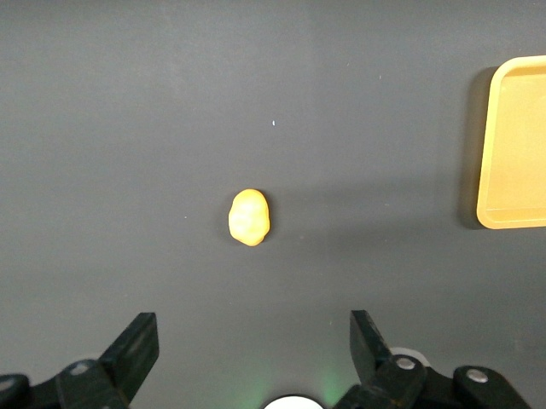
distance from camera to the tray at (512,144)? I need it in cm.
53.1 cm
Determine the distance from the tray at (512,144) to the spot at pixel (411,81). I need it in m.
0.198 m
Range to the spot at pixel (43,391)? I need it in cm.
10.2 cm
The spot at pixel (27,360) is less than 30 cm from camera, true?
No
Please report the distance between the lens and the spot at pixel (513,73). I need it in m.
0.494 m
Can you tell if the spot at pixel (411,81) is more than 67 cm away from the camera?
No
